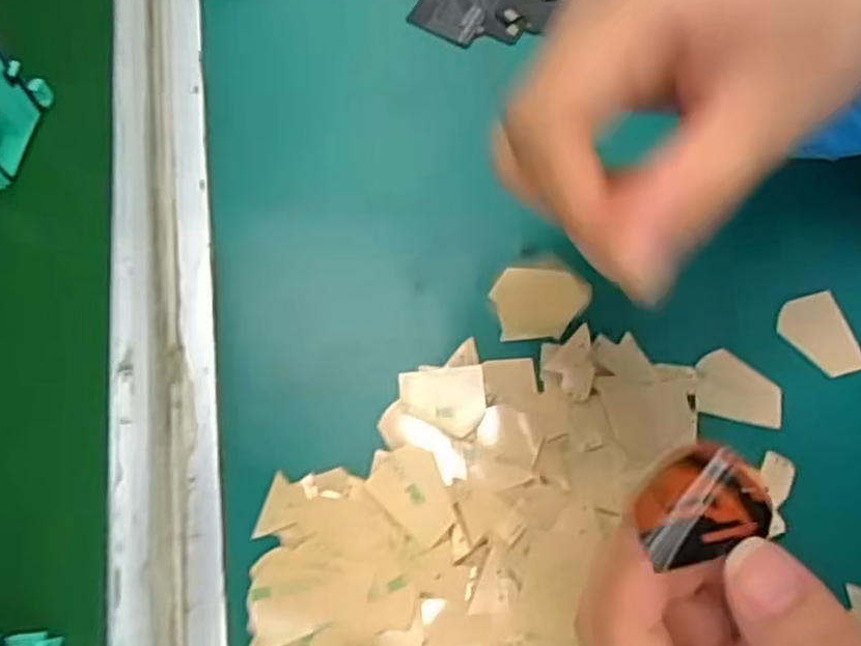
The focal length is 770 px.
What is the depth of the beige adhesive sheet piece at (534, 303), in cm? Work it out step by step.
Endpoints: (489, 298), (591, 298)
True size: about 3.7 cm
Apparent size = 591 - 489 = 102 px
Depth = focal length * true size / apparent size = 770 * 3.7 / 102 = 27.9 cm
